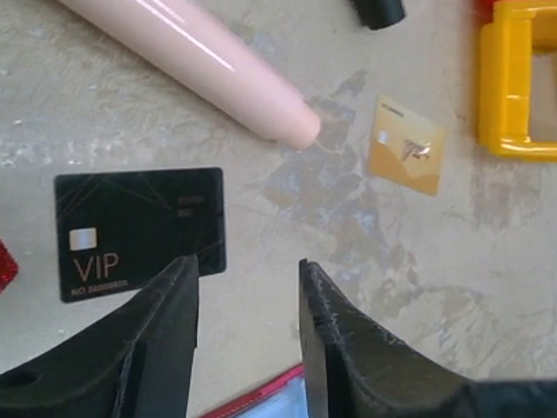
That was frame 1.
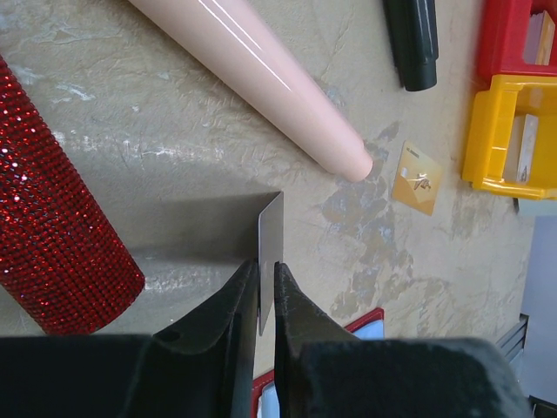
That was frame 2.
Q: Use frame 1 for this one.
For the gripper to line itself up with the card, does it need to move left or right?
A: Left
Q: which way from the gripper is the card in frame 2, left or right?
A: Right
